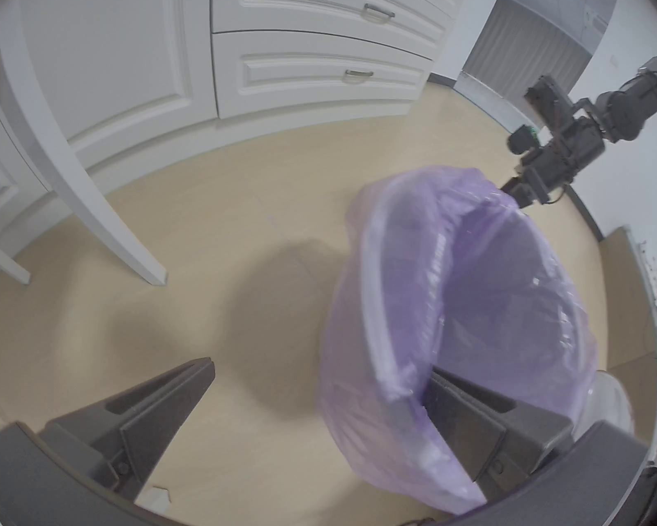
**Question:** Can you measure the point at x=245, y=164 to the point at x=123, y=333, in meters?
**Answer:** 0.416 m

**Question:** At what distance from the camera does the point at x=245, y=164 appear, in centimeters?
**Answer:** 44.0 cm

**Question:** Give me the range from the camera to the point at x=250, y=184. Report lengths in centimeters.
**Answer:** 41.6 cm

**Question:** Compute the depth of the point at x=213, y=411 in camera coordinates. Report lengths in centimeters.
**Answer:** 22.6 cm

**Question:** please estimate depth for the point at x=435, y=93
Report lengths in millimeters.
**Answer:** 1262 mm

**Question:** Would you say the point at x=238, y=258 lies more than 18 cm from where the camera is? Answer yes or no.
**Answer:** Yes

